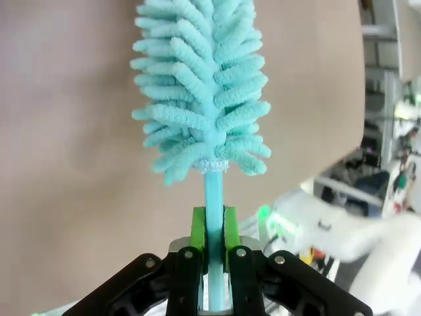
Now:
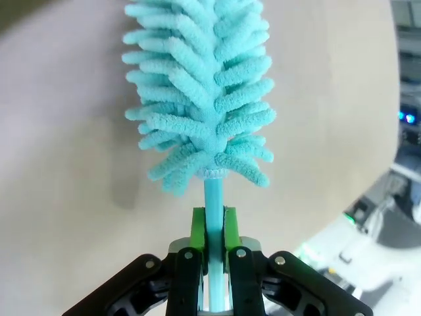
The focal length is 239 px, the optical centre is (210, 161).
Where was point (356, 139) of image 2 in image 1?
[333, 102]
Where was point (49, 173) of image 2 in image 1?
[129, 23]
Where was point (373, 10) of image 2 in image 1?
[347, 16]
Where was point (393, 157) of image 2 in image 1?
[359, 138]
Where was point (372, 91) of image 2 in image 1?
[344, 71]
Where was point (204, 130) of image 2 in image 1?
moved
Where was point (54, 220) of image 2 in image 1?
[112, 65]
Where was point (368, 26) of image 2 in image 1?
[343, 24]
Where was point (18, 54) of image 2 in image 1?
out of view
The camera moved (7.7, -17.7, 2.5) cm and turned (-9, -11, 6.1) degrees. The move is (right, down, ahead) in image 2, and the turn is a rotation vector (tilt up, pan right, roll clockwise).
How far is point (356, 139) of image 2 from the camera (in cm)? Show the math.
In image 1: (333, 102)
Lens distortion: too large to triangulate
Estimated depth ~ 32.6 cm
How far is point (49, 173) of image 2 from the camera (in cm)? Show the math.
In image 1: (129, 23)
Lens distortion: too large to triangulate
Estimated depth ~ 17.1 cm
